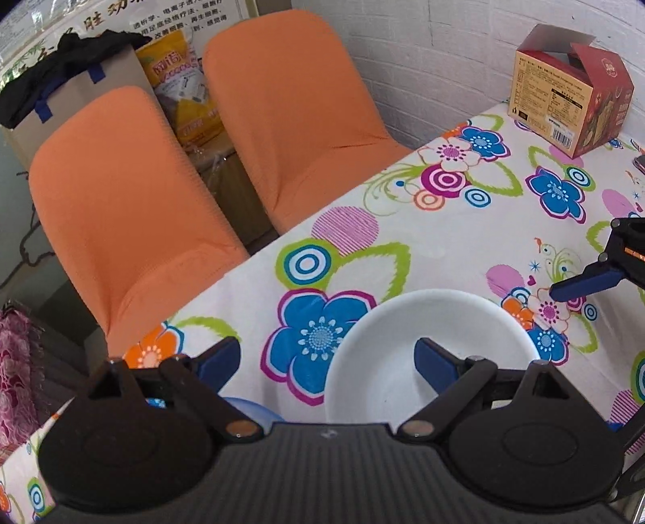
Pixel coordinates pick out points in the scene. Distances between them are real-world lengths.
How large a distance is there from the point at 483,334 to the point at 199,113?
942 mm

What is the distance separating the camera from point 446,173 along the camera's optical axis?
0.943ft

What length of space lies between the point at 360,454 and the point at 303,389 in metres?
0.144

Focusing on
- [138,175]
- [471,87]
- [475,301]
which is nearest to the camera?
[475,301]

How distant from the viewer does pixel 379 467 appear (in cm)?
4.8

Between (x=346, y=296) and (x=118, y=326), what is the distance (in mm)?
583

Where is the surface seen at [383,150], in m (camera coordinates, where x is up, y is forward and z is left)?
(0.303, 0.725, -0.131)

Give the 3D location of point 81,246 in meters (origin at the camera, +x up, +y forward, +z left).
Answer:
(0.044, 0.454, 0.516)

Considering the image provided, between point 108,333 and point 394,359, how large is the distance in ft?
2.147

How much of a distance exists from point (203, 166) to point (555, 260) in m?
0.850

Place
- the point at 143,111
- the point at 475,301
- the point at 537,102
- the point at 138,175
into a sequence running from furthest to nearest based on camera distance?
the point at 138,175 > the point at 143,111 > the point at 537,102 > the point at 475,301

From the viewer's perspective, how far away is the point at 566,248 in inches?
8.43

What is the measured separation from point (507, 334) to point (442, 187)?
0.588 feet

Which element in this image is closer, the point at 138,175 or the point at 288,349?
the point at 288,349

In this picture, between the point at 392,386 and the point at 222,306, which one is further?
the point at 222,306

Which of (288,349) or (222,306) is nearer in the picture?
(288,349)

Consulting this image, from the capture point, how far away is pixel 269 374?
195 mm

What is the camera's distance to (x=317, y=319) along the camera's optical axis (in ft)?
0.707

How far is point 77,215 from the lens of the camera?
0.427 m

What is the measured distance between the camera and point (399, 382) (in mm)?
173

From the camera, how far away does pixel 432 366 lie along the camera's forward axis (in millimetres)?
120

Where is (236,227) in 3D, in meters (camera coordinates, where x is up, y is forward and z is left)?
(0.131, 0.929, 0.311)

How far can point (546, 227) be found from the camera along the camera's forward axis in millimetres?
231
